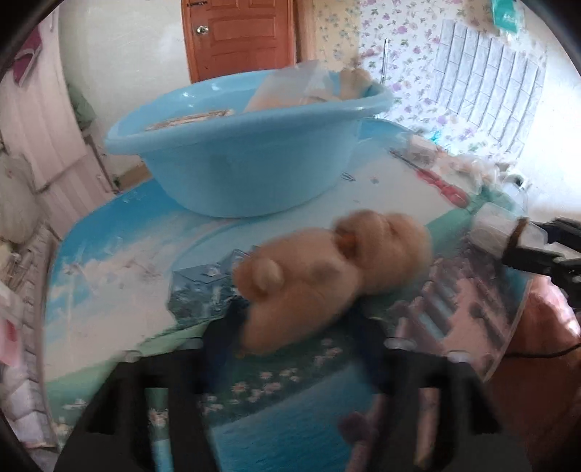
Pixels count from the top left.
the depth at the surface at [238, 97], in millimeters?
236 millimeters.
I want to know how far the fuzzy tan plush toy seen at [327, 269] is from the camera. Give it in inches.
3.3 inches.
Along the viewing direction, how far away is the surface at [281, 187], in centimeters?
13.6 centimeters.
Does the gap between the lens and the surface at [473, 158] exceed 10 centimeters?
Yes.
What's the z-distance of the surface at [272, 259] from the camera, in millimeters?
88 millimeters.
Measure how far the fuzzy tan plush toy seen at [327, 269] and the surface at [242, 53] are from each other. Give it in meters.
1.776 meters.
